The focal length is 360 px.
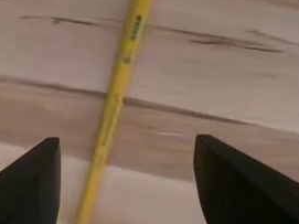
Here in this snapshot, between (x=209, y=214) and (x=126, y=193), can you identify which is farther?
(x=126, y=193)

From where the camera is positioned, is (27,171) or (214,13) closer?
(27,171)

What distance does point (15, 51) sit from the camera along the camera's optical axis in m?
0.15

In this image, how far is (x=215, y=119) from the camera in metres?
0.17

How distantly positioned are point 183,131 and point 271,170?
0.09 metres

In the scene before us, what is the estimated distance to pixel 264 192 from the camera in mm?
73

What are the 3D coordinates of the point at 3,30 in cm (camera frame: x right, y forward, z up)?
(-6.4, 14.7, 3.6)

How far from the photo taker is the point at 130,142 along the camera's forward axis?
0.18m

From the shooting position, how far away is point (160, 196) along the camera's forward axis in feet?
0.67

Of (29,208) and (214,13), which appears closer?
(29,208)

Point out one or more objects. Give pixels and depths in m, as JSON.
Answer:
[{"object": "yellow pencil", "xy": [121, 72], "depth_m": 0.156}]

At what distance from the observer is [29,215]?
0.07 metres

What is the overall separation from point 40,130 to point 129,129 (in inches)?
1.81

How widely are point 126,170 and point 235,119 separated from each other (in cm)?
6.2

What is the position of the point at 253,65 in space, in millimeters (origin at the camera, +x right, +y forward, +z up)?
(43, 157, 20)

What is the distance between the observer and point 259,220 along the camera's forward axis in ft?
0.25

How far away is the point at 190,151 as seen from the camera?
0.18 m
